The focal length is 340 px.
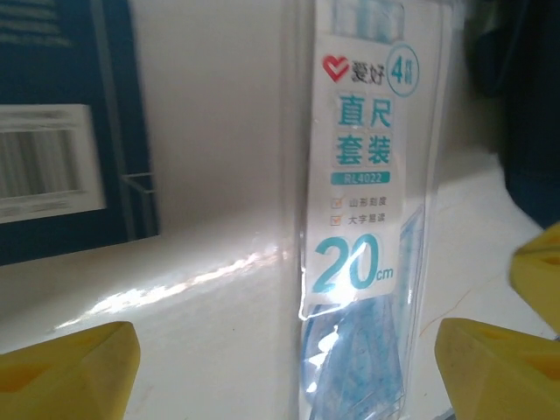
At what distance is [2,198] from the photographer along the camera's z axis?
0.091 metres

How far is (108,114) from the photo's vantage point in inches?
3.91

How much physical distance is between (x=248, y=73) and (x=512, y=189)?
175mm

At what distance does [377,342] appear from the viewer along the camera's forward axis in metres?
0.179

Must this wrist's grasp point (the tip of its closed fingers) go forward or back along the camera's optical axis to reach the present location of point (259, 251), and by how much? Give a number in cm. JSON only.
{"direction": "forward", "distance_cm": 4.4}

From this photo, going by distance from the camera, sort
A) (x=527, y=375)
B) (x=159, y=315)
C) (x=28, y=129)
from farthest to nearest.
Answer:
(x=159, y=315), (x=28, y=129), (x=527, y=375)

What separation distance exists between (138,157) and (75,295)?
4.9 cm

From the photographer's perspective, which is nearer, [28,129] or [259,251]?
[28,129]

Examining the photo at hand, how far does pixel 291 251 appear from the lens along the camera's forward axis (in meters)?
0.144

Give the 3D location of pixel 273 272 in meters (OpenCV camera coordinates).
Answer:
(-0.003, 0.027, 0.142)

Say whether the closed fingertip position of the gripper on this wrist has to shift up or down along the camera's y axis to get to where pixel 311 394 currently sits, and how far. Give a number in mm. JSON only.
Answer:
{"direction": "down", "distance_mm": 56}

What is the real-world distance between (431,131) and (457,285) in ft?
0.320

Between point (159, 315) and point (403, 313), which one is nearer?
point (159, 315)

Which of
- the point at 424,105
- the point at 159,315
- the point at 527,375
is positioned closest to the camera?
the point at 527,375

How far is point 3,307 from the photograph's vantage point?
10.1 cm

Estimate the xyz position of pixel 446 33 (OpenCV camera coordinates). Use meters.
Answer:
(0.077, -0.081, 0.158)

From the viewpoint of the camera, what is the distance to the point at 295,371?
0.159m

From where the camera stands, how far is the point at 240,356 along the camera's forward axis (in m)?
0.143

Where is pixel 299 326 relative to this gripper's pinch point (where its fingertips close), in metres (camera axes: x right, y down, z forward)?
(0.007, 0.019, 0.061)

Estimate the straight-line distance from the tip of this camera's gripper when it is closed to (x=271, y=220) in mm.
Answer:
53

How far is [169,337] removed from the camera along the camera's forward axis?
12.7 cm

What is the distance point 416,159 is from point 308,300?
0.280 feet

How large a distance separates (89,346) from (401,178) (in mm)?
134

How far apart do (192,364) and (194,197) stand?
0.067 m

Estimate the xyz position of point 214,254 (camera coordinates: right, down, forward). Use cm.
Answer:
(-2.5, 1.7, 12.8)

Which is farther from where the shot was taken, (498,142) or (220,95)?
(498,142)

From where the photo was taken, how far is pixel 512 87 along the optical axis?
168mm
